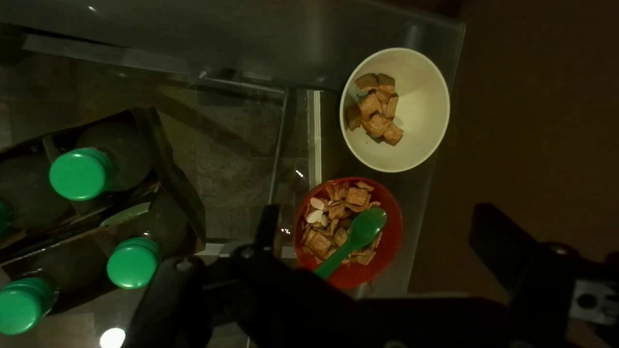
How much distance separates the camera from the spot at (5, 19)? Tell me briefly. From the lens, the spot at (5, 19) is about 29.6 cm away.
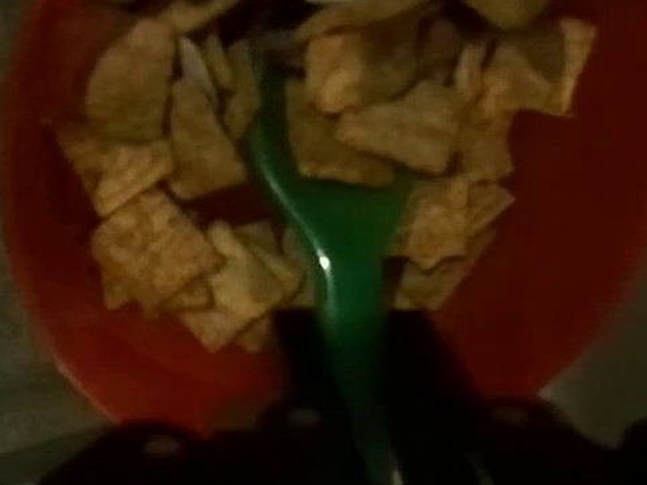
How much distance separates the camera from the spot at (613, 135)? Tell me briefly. From the lens, the spot at (613, 135) is about 17.8 cm away.
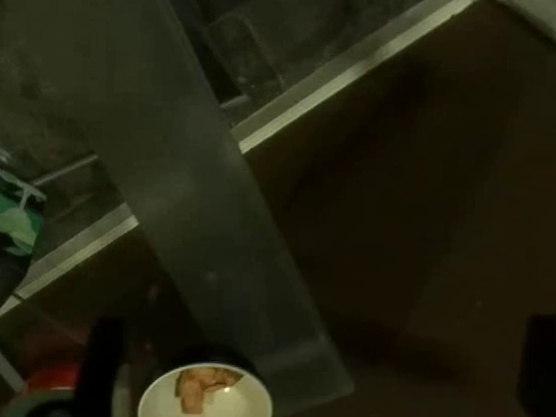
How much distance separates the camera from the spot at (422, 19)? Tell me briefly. From the lens, the spot at (422, 19) is about 132.1 cm away.
